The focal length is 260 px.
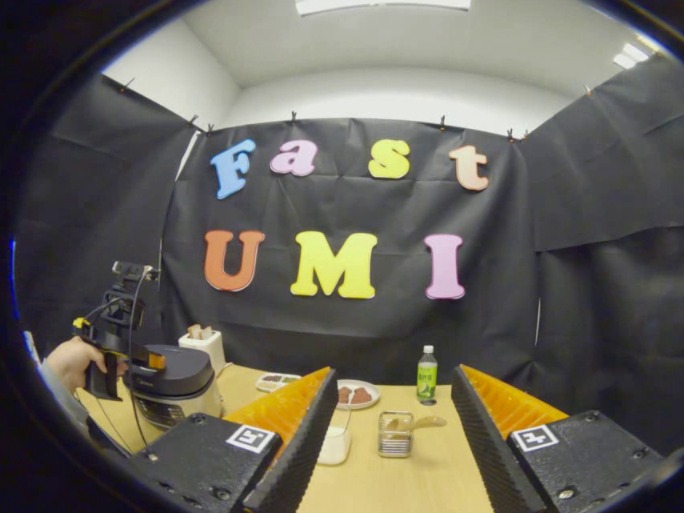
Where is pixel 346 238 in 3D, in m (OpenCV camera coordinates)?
(0.016, -0.093, 1.138)

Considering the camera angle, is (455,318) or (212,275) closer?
(455,318)

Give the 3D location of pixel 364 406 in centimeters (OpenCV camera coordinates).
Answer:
(4.5, 50.6, 64.7)

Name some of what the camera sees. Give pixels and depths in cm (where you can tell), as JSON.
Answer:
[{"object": "cooker", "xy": [171, 385]}, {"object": "chopstick holder", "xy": [395, 435], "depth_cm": 39.7}]

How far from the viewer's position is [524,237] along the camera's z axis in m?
0.97

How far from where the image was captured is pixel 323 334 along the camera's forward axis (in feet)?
3.39

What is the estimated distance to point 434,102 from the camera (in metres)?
1.39

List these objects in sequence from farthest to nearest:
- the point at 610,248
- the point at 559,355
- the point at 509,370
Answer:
the point at 509,370 → the point at 559,355 → the point at 610,248

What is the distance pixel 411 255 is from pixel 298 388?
100.0cm

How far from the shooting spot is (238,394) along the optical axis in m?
0.67

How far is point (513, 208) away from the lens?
102.0 centimetres

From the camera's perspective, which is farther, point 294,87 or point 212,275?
point 294,87

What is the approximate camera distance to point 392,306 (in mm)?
1025

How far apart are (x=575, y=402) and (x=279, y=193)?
167.6 cm

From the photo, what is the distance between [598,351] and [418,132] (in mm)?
1467

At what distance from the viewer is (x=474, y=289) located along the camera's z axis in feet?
3.20

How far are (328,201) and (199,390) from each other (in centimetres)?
100.7

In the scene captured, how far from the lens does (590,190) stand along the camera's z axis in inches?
23.85
